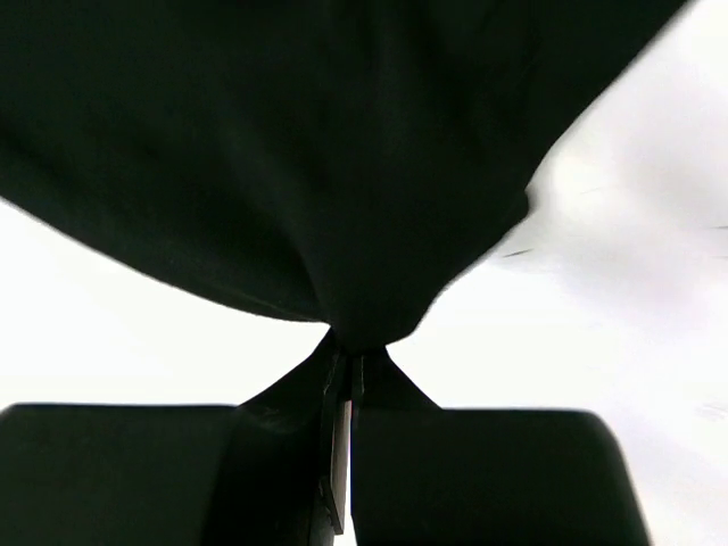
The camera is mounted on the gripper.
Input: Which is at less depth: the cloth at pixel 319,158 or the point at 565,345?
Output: The cloth at pixel 319,158.
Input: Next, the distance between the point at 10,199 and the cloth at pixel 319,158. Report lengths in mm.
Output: Approx. 149 mm.
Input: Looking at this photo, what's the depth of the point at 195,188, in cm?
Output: Approx. 18.8 cm.
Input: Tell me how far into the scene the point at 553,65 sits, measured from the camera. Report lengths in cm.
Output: Approx. 15.0 cm.
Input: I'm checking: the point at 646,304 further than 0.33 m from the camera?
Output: No.
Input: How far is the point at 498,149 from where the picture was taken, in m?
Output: Approx. 0.165 m.
